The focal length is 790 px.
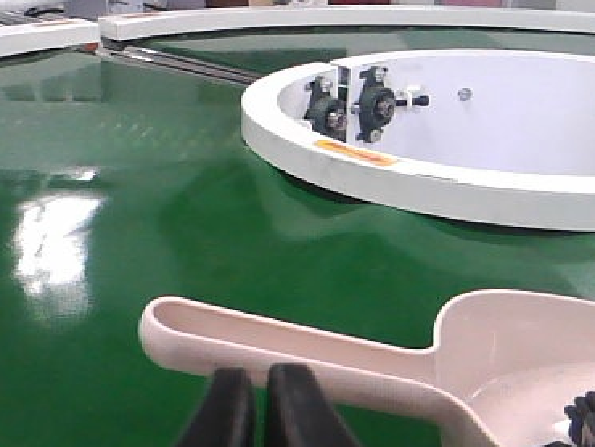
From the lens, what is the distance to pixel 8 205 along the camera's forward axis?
645 mm

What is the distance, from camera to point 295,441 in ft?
0.30

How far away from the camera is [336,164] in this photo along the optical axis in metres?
0.67

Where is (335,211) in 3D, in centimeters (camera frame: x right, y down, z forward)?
(3.1, -1.0, 65.5)

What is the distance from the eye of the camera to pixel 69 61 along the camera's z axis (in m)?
1.21

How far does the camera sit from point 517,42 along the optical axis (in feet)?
4.98

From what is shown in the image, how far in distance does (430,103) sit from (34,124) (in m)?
0.56

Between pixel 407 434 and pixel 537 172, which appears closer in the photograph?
pixel 407 434

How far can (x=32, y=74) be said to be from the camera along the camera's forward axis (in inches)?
44.32

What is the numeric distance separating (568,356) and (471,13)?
1.34 metres

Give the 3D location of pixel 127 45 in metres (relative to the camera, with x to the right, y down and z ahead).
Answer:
(-0.294, -0.308, 1.363)

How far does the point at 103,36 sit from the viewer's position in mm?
1401

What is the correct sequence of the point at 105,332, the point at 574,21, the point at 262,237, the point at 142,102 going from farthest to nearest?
the point at 574,21 → the point at 142,102 → the point at 262,237 → the point at 105,332

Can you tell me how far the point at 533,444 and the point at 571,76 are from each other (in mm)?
843

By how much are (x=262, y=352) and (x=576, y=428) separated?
0.16 meters

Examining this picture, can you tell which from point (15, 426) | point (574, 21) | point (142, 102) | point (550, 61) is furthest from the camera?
point (574, 21)

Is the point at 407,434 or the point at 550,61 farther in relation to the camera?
the point at 550,61

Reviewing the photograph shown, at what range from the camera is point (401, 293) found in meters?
0.53

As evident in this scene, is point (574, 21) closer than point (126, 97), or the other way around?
point (126, 97)

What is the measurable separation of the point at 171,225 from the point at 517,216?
268 mm

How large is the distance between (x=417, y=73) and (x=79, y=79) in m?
0.47

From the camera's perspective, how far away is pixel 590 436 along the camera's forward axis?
1.161 feet

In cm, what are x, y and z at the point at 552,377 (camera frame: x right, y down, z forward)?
(13.7, 8.3, 43.7)
